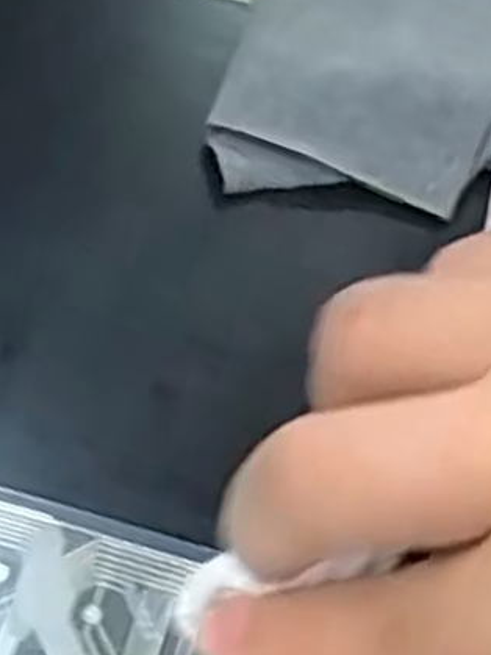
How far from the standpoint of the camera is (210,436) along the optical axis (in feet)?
0.766

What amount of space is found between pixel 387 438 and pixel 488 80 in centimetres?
12.5

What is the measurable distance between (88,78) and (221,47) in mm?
35

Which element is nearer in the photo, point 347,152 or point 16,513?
point 16,513

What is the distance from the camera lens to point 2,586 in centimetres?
21.0

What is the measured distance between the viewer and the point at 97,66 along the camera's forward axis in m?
0.288

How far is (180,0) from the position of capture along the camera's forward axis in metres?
0.284

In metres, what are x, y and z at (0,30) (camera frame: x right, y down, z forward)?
(-0.063, -0.077, 0.288)

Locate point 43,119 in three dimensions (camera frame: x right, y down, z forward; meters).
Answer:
(-0.053, -0.054, 0.292)

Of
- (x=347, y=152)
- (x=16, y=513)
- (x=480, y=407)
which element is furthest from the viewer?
(x=347, y=152)

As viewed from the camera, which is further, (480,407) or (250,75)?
(250,75)

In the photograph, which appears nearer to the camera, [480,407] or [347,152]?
[480,407]

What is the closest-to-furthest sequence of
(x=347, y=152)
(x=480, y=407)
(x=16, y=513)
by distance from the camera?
1. (x=480, y=407)
2. (x=16, y=513)
3. (x=347, y=152)

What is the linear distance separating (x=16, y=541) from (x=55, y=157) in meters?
0.116

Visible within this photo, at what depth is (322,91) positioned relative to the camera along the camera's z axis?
0.839ft

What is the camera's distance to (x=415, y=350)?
0.174 m

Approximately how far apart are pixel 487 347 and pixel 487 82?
0.350 ft

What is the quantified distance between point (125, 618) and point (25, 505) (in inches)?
1.13

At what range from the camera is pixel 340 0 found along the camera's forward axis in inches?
10.48

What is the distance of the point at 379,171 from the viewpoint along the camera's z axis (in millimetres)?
256

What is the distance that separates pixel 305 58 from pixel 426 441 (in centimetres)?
12.3

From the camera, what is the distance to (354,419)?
16.7 centimetres

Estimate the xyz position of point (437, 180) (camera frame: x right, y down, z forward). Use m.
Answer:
(0.043, -0.033, 0.256)
